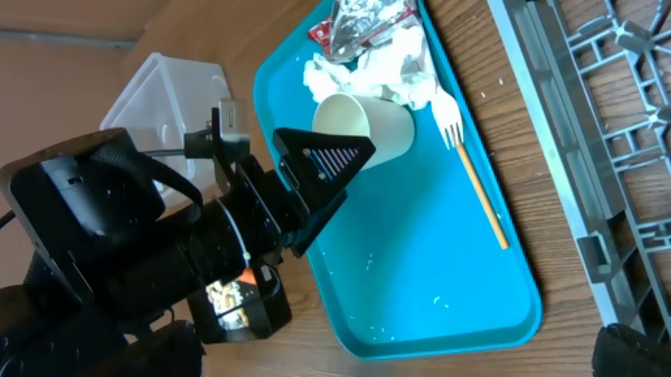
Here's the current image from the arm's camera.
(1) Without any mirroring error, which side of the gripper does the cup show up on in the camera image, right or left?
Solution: left
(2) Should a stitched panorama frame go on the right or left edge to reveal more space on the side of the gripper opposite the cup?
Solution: right
